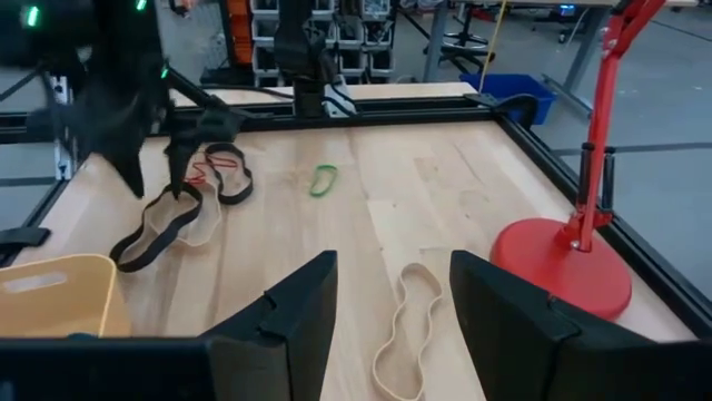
> How far does the TCP still need to travel forward to reach the level of the yellow bin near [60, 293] (cm)? Just the number.
17.6
> Before grasping the yellow bin, what lateral and vertical alignment move is needed (cm)? Just the number. Positive means right and up.
[-28.0, -13.5]
